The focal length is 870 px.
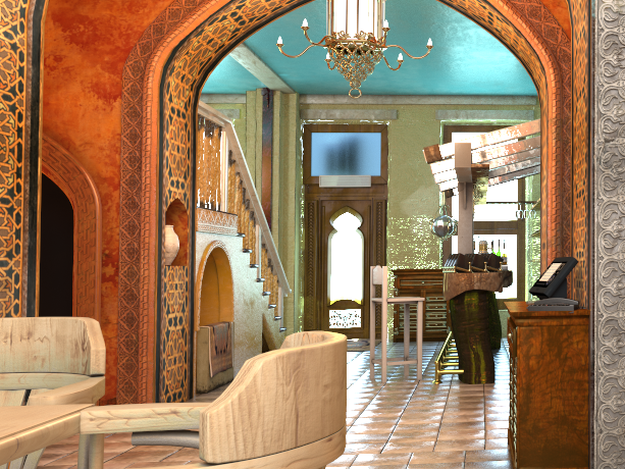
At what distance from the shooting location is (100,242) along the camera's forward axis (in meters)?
8.71

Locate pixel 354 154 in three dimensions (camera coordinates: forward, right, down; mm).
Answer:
(16371, 751, -1462)

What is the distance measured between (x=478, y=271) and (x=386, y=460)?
13.5 ft

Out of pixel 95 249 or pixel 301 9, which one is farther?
pixel 301 9

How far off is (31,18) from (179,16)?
2316mm

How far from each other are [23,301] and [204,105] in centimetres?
412

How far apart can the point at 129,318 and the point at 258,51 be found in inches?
229

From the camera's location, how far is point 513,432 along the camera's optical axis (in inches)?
218

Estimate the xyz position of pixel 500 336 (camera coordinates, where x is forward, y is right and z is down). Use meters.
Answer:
(13.40, 2.89, 1.61)

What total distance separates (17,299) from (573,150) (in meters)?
3.70

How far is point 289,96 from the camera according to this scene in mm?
16125

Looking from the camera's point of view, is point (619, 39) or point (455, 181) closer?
point (619, 39)

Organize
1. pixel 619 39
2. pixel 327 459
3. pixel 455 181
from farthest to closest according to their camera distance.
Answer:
pixel 455 181 > pixel 619 39 > pixel 327 459

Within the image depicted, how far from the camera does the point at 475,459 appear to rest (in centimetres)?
579

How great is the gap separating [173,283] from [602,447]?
5338 millimetres

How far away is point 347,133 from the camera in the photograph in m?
16.4

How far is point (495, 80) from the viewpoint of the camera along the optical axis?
1441 cm

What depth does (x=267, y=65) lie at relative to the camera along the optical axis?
1413 centimetres

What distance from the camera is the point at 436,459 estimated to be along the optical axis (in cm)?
588

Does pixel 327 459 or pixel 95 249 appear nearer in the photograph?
pixel 327 459

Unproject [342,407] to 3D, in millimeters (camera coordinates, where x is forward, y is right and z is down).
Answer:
(1667, 62, 322)

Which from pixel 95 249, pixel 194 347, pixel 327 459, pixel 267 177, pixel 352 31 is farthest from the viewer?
pixel 267 177

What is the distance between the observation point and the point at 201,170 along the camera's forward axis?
10.3 metres
